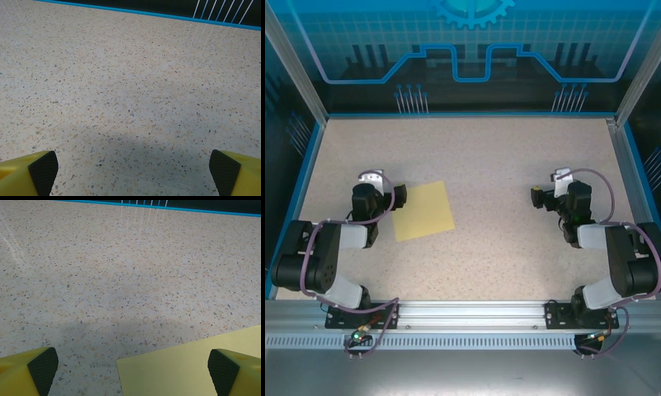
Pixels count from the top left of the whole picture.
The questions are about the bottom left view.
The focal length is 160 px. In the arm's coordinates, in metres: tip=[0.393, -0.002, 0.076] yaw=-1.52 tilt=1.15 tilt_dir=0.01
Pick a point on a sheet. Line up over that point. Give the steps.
Sheet: at (195, 367)
Going straight down, the gripper lands at: (125, 380)
Offset right in the picture ≈ 0.069 m
Offset up in the picture ≈ 0.014 m
Picture right, in the arm's axes = (cos(yaw), sin(yaw)) = (cos(-1.52), sin(-1.52)) = (0.051, -0.999)
Picture up, in the arm's axes = (-sin(yaw), cos(yaw)) = (0.999, 0.051)
Move = offset right × picture right + offset up × picture up = 0.069 × (0.051, -0.999) + 0.014 × (0.999, 0.051) = (0.018, -0.068) m
Target = tip + move = (0.393, -0.002) + (0.018, -0.068) = (0.411, -0.070) m
Distance to move = √(0.018² + (-0.068)²) = 0.070 m
Lined up before the move (within 0.02 m)? 0.070 ≥ 0.02, so no
